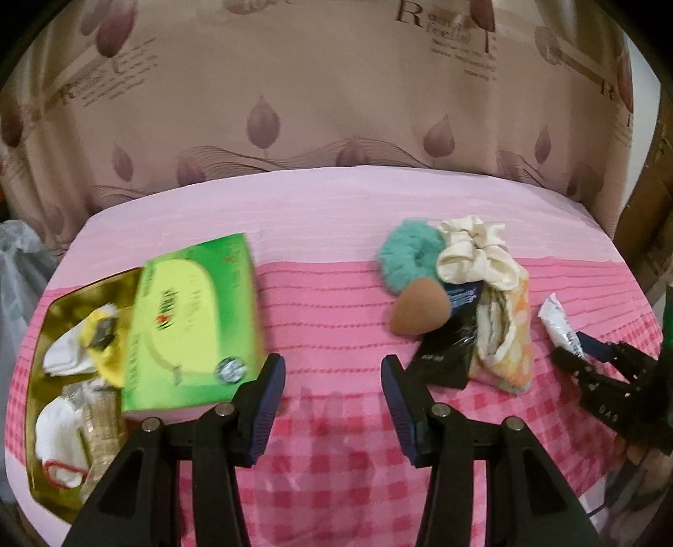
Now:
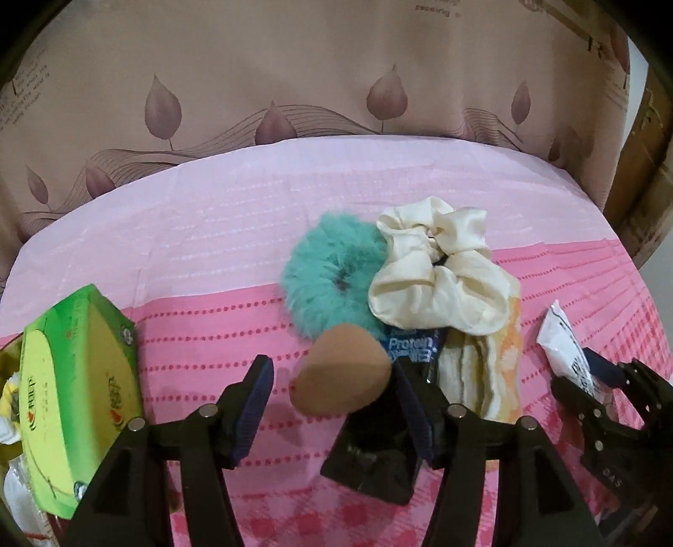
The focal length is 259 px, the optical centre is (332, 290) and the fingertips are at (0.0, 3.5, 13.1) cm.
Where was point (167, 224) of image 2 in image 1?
[271, 213]
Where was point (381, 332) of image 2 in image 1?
[443, 288]
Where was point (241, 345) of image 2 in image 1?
[347, 296]
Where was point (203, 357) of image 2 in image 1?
[318, 300]
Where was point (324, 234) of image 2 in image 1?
[407, 229]
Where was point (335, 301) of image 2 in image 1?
[415, 269]
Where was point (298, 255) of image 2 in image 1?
[391, 240]
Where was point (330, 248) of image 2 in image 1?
[411, 239]
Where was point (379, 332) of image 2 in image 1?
[442, 287]
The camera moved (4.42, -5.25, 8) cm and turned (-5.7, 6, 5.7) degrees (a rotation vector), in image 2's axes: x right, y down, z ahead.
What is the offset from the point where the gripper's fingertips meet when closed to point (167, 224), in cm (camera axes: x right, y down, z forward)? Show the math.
In image 1: (271, 213)
Lens distortion: too large to triangulate
Depth by eye ≈ 20.9 cm
Right of the camera ≈ -16.1 cm
Down from the camera ≈ -6.5 cm
From the fingertips = (right, down, depth) - fingertips = (-16.1, -6.5, 20.9) - (0.0, 3.5, 13.1) = (-16.1, -10.0, 7.8) cm
Is that point where the fingertips would close? no
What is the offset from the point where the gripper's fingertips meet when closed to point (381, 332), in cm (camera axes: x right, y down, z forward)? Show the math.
In image 1: (443, 288)
Lens distortion: small
Without the rotation = (443, 288) rotated by (5.7, -6, -5.7) degrees = (411, 253)
Parallax in y = 253 - 332 = -79 px
Pixels from centre = 253 - 290 = -37 px
Depth = (focal length × move down - pixels from centre × move ahead) / parallax = (259 × (-5.25) - (-37) × 8) / (-79) = (-1359.75 - (-296)) / (-79) = -1063.75 / (-79) = 13.5 cm
Right of the camera = (x - centre x) × depth / focal length = (381 - 332) × 13.5 / 259 = 2.6 cm
Down from the camera = (y - centre y) × depth / focal length = (332 - 290) × 13.5 / 259 = 2.2 cm
From the fingertips = (right, down, depth) - fingertips = (2.6, 2.2, 13.5) - (0.0, 3.5, 13.1) = (2.6, -1.3, 0.4) cm
Is that point where the fingertips would close? maybe
